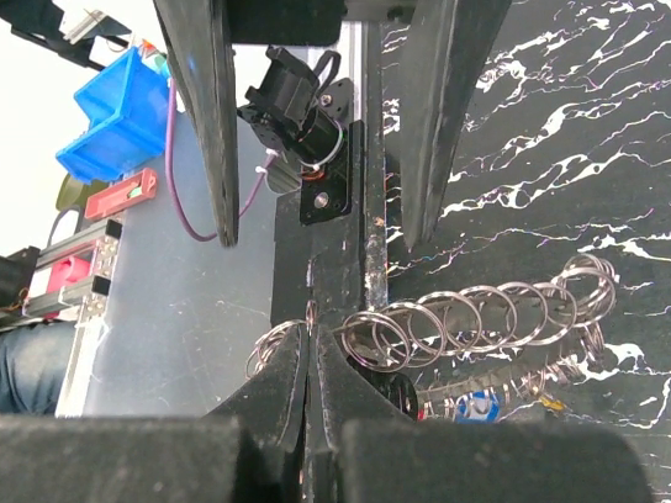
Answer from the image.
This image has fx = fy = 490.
Q: Range to the spot at (639, 296)?
A: 359 mm
Q: Camera distance of the spot at (120, 342)?
A: 733 mm
Q: Can you estimate how far the spot at (196, 43) is from the spot at (621, 428)?
A: 361 mm
Q: Need to know the nearer one: the spot at (196, 43) or the spot at (64, 72).
A: The spot at (196, 43)
Q: For this image, is the camera closer to the spot at (621, 428) or not, when compared with the spot at (10, 241)?
A: Yep
Q: If I'm looking through this camera, how far away is the spot at (0, 54)?
A: 2166 mm
Q: Give me the direct distance from the spot at (0, 54) to the spot at (639, 296).
A: 2688 mm
